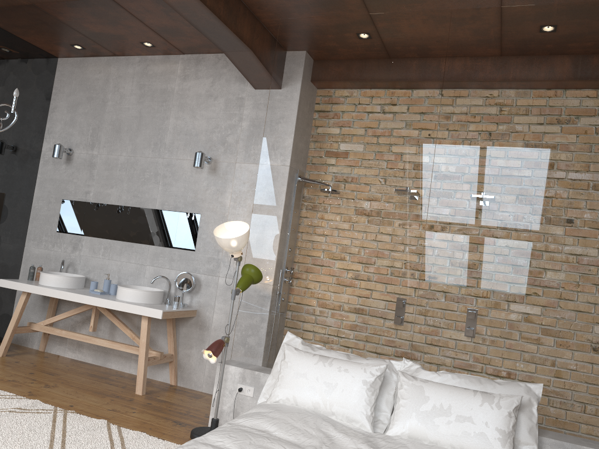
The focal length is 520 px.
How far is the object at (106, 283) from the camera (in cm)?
530.3
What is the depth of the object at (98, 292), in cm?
515.7
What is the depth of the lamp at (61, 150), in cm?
581.4
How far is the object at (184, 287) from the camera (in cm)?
502.6
